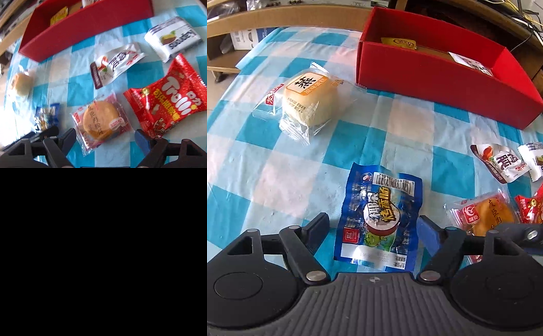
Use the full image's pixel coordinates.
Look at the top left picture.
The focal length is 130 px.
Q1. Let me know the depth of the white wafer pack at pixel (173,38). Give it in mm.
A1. 158

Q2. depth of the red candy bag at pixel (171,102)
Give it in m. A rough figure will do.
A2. 0.14

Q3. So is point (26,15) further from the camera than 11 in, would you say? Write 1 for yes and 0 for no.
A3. 1

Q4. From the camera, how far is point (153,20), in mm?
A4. 199

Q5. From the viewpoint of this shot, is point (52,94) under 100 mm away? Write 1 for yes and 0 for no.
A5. 0

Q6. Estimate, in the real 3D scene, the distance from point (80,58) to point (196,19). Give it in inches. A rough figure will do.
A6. 9

